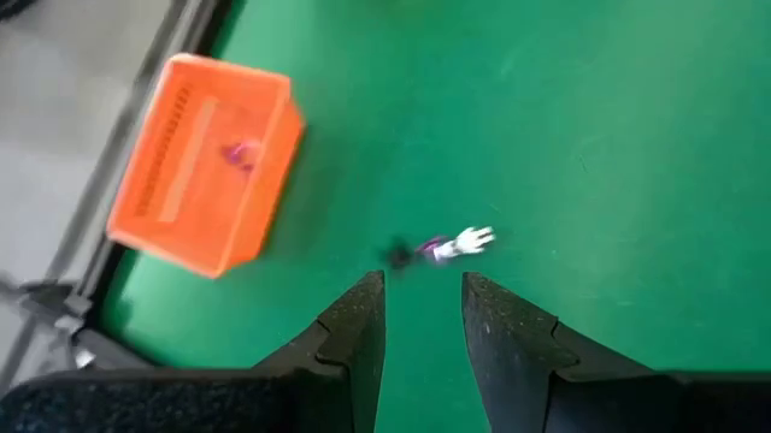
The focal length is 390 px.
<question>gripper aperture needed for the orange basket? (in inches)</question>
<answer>roughly 4.6 inches</answer>
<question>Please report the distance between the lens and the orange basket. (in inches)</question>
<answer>It's about 13.7 inches away.</answer>
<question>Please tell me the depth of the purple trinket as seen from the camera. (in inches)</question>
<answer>Roughly 13.5 inches from the viewpoint.</answer>
